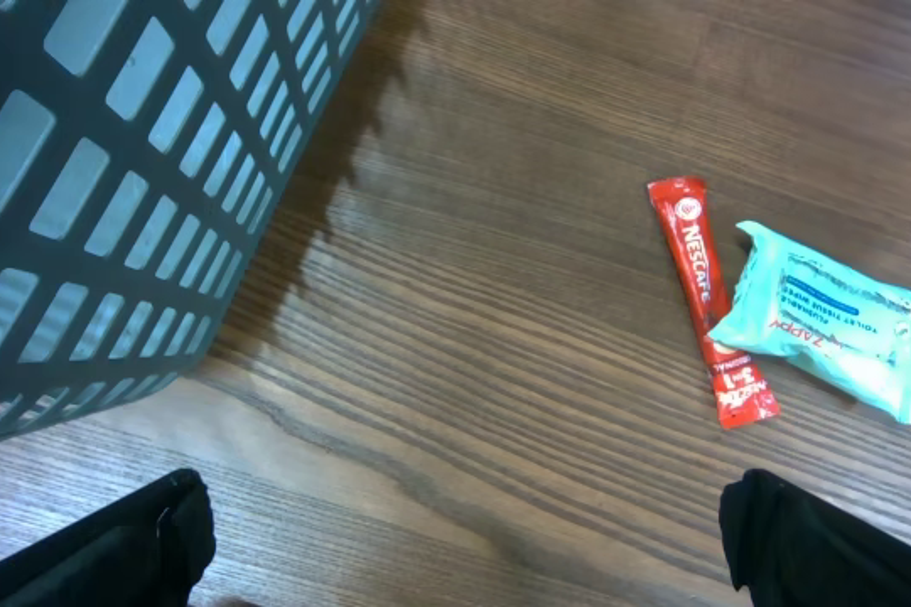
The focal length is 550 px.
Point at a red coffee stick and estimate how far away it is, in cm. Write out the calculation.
Location: (679, 194)
Edges: (675, 177), (751, 422)
Apparent size = √((751 - 675)² + (422 - 177)²) = 257 px
Real size ≈ 15.4 cm
Depth = focal length × real size / apparent size = 550 × 15.4 / 257 = 33.0 cm
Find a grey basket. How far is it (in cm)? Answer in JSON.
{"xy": [127, 108], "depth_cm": 14.9}
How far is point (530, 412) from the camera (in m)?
0.320
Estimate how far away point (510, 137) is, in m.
0.343
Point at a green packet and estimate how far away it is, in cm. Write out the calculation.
Location: (817, 314)
Edges: (806, 370), (847, 266)
Apparent size = √((847 - 806)² + (370 - 266)²) = 112 px
Real size ≈ 6.6 cm
Depth = focal length × real size / apparent size = 550 × 6.6 / 112 = 32.4 cm
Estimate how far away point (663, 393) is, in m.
0.326
